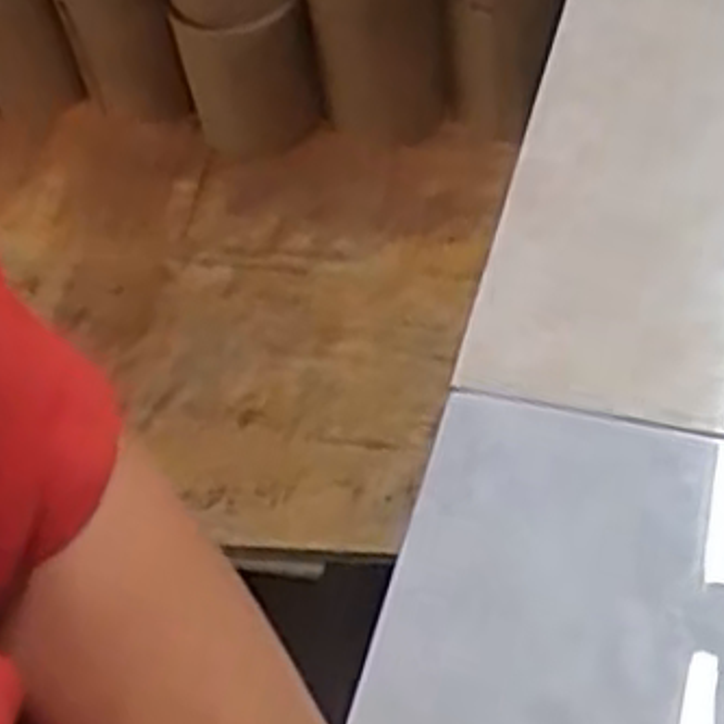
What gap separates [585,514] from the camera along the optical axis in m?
0.424

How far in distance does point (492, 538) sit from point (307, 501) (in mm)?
340

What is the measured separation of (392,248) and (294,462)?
16.8 centimetres

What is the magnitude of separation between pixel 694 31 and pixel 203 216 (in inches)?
16.15

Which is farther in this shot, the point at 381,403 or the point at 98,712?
the point at 381,403

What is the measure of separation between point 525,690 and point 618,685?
1.11 inches

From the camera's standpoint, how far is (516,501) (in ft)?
1.402

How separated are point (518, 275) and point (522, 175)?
55 millimetres

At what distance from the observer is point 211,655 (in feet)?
1.062

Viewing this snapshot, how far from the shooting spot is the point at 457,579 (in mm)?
411

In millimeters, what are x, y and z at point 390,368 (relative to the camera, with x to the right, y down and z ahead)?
(17, 4, 794)

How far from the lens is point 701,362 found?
45.6cm

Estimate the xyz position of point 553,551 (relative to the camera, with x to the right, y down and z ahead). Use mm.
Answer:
(62, 61, 414)

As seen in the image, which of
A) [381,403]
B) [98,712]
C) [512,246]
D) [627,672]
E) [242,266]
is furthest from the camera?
[242,266]

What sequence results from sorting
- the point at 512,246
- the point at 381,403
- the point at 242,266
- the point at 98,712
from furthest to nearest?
the point at 242,266 → the point at 381,403 → the point at 512,246 → the point at 98,712

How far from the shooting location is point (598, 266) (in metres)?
0.484

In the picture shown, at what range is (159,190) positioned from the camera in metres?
0.909

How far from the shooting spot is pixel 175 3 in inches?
33.31

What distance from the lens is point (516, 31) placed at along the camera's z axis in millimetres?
798

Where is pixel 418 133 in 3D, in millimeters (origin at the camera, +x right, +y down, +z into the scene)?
(40, -159, 909)

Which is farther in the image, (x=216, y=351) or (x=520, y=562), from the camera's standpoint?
(x=216, y=351)

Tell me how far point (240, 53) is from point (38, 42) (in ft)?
0.532

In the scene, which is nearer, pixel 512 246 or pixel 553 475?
pixel 553 475
